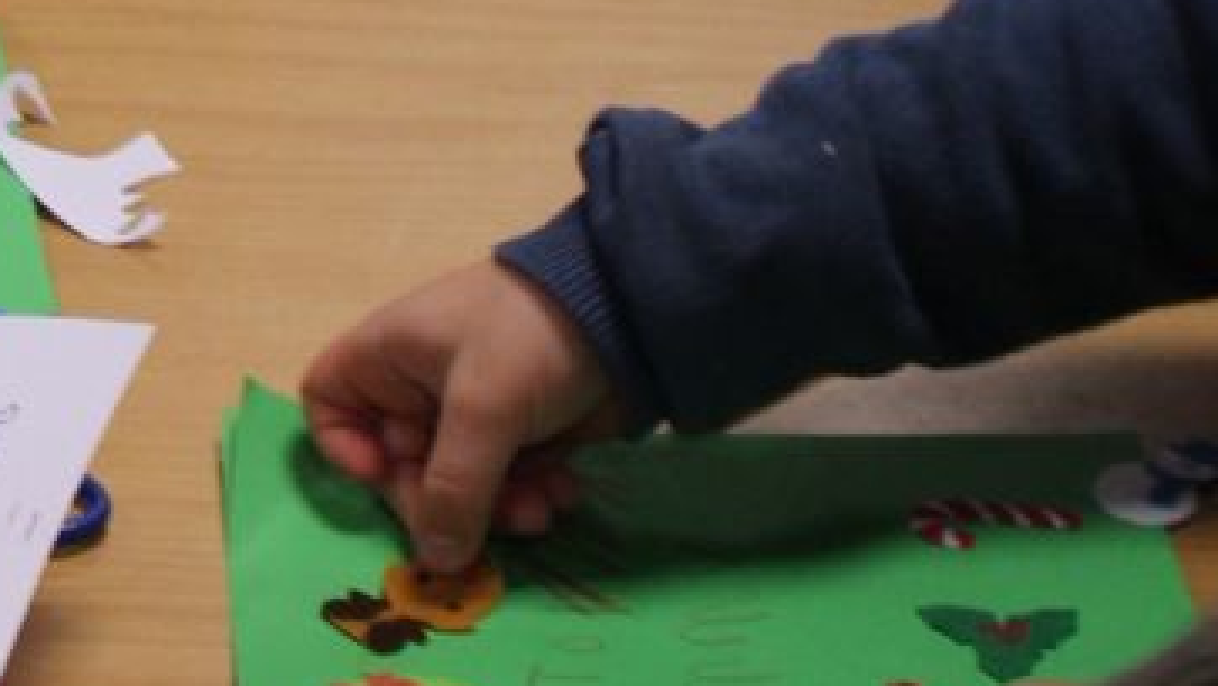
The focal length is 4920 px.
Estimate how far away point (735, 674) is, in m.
1.055
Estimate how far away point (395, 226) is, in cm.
115.9
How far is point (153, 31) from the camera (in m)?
1.211
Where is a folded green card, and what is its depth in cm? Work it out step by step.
Location: (677, 620)
Opposite edges: (240, 654), (1175, 580)
Size in the image = sqrt((1175 - 240)^2 + (654 - 580)^2) = 938 px
Actual size: about 20.4 cm
Depth = focal length * actual size / size in the image = 4920 * 20.4 / 938 = 107.0 cm
